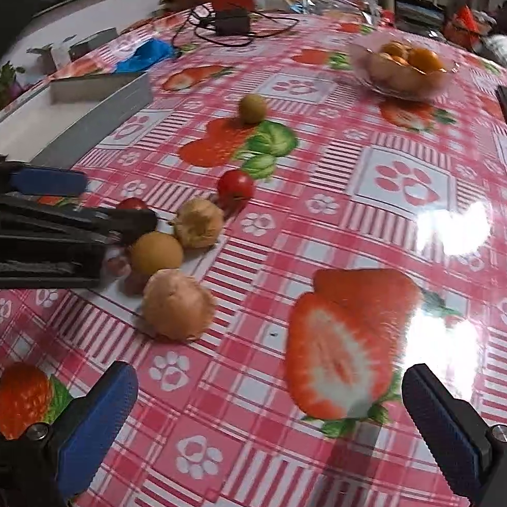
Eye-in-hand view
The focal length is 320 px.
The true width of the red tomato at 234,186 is 0.9 inches.
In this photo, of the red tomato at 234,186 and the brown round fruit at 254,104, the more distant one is the brown round fruit.
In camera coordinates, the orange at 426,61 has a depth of 9.1 inches.
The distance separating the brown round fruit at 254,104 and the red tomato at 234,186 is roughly 4.1 inches.
